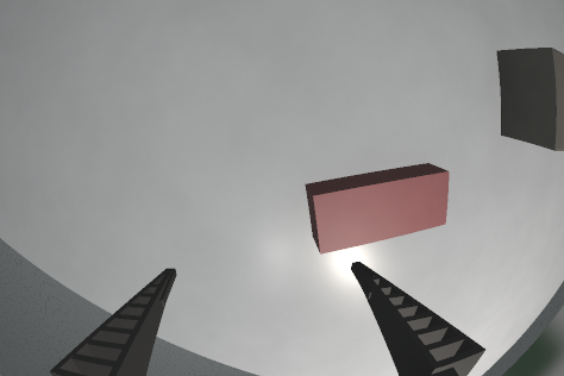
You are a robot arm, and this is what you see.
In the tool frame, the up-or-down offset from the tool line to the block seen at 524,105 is 125 millimetres up.
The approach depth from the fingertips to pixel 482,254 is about 29 millimetres.
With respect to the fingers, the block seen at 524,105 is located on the right.
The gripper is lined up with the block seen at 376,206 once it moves 68 millimetres to the right and 38 millimetres up.
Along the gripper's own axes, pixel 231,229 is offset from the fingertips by 21 millimetres to the left, 12 millimetres up and 33 millimetres forward.
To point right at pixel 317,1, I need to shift 33 millimetres to the right and 165 millimetres up.
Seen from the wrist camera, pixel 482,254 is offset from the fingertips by 221 millimetres to the right.
